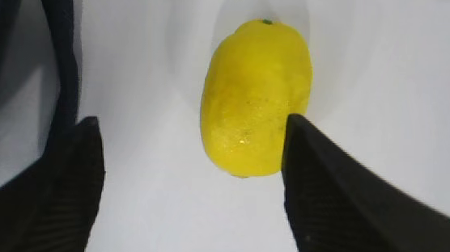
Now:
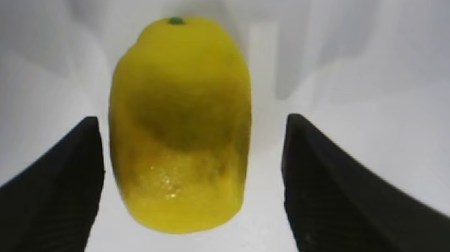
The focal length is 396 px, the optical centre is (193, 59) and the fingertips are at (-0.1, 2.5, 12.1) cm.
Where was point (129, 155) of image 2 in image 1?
[219, 104]
